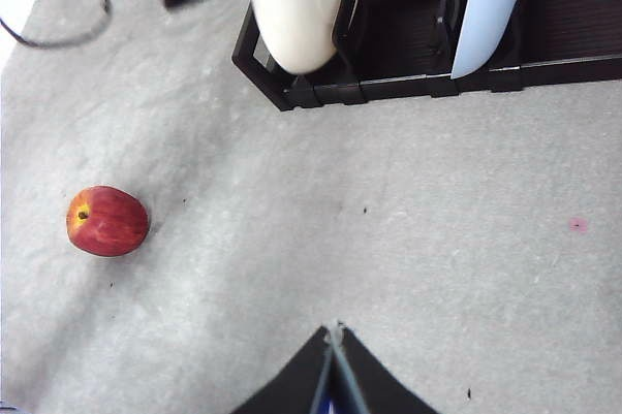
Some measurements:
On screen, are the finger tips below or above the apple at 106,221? Below
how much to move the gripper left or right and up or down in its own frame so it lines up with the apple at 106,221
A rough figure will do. Left by 23 cm, down by 7 cm
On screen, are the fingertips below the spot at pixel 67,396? No
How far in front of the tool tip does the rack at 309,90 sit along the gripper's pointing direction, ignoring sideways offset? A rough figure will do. 34 cm
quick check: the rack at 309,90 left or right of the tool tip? Left
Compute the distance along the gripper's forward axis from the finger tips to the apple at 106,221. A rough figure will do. 32 cm
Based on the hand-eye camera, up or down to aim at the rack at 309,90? Up
